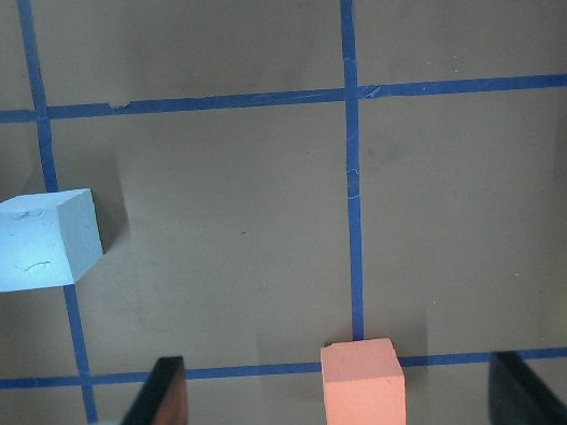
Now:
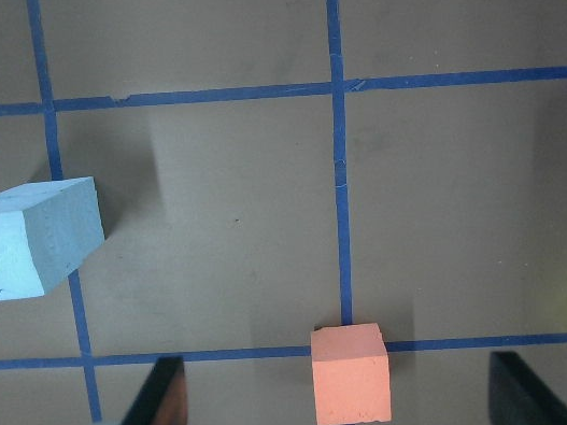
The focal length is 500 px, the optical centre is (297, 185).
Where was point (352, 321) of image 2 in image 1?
[363, 336]
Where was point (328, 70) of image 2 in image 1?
[341, 76]
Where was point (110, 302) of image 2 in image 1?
[109, 319]
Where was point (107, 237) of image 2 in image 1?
[105, 252]
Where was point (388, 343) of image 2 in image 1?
[402, 359]
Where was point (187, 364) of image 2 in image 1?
[191, 380]
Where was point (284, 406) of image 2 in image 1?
[292, 423]
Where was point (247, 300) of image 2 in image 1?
[254, 316]
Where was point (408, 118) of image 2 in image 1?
[424, 127]
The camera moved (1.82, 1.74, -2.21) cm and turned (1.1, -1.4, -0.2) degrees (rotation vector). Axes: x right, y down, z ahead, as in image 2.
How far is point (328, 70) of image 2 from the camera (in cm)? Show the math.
Same point in image 1: (341, 76)
Lens distortion: small
Corrected for the turn = (341, 76) rotated by (-1.1, 1.4, 0.2) degrees = (354, 86)
Parallax in x = 354 − 328 = 26 px
Pixels from centre = 354 − 297 = 57 px
Depth = (focal length × move right − pixels from centre × move ahead) ÷ parallax = (500 × 1.82 − 57 × (-2.21)) ÷ 26 = (910 − (-125.97)) ÷ 26 = 1035.97 ÷ 26 = 39.8 cm
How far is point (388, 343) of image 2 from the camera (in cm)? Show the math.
Same point in image 1: (402, 359)
Lens distortion: small
Corrected for the turn = (402, 359) rotated by (-1.1, 1.4, 0.2) degrees = (415, 371)
Parallax in y = 371 − 343 = 28 px
Pixels from centre = 371 − 185 = 186 px
Depth = (focal length × move down − pixels from centre × move ahead) ÷ parallax = (500 × 1.74 − 186 × (-2.21)) ÷ 28 = (870 − (-411.06)) ÷ 28 = 1281.06 ÷ 28 = 45.8 cm
